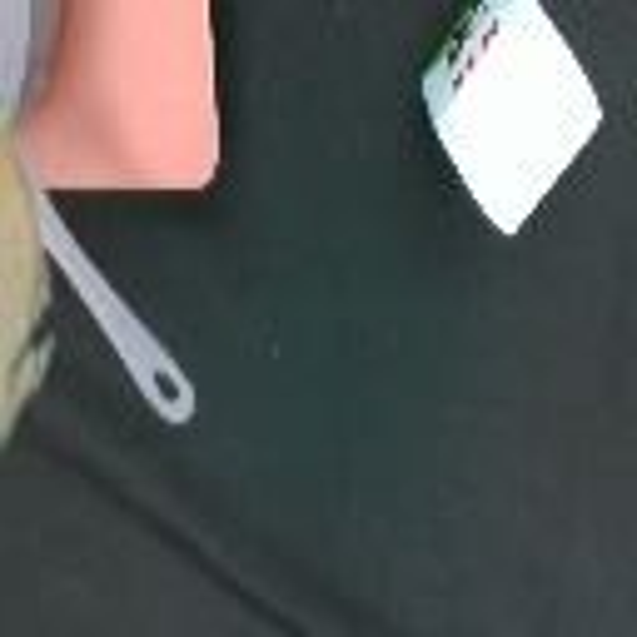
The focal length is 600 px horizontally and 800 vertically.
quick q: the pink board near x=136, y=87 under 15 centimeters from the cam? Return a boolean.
False
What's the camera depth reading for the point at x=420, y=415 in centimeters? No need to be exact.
35
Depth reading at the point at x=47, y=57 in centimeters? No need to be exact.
24
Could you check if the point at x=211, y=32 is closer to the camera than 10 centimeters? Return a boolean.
False
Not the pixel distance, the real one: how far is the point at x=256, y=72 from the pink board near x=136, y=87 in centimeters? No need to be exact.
6
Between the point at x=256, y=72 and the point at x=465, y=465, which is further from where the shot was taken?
point at x=465, y=465
